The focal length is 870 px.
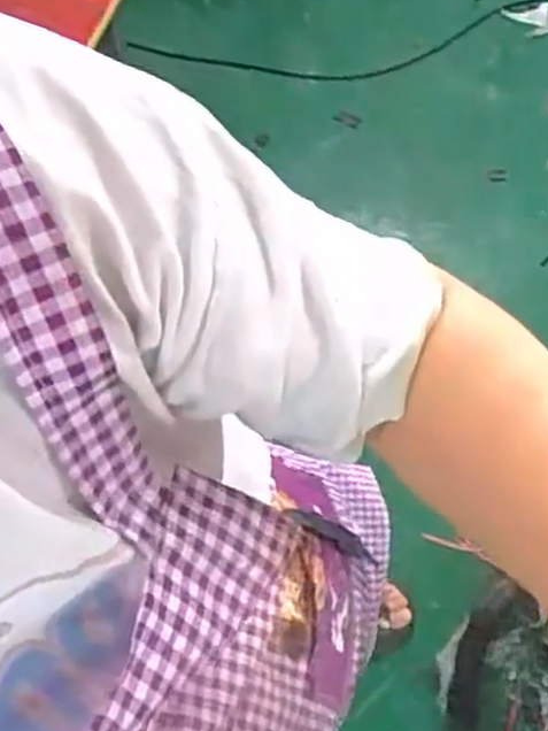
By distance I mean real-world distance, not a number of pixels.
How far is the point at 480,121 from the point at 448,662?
103.3cm

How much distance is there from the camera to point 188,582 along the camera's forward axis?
1.015 ft

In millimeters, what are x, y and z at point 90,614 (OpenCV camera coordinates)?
(-61, 83, 304)

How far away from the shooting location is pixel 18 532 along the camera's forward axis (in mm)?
255

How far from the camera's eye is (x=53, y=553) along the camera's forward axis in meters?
0.266

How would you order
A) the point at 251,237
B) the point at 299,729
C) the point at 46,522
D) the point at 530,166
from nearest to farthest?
the point at 46,522 → the point at 251,237 → the point at 299,729 → the point at 530,166

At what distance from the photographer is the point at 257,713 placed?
50.5 cm

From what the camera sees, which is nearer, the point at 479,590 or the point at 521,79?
the point at 479,590

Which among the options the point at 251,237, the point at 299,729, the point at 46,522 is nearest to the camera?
the point at 46,522

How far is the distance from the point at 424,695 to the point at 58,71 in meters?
1.323

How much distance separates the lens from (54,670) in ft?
0.974

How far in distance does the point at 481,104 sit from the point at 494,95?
3.1 cm

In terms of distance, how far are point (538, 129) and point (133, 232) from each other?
1.578 meters

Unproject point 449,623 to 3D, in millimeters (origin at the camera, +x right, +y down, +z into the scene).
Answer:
(275, 401, 1394)

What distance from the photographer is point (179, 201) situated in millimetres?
265

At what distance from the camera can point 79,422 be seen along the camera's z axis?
0.265 meters

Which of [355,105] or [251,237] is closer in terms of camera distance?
[251,237]

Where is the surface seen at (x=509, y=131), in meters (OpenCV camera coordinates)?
(0.470, -0.466, 1.695)

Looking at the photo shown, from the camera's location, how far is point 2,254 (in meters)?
0.221

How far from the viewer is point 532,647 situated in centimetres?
136.7

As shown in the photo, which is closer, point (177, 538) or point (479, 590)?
point (177, 538)

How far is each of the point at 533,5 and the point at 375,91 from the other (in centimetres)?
39.8

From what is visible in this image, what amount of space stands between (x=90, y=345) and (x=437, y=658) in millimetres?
1276
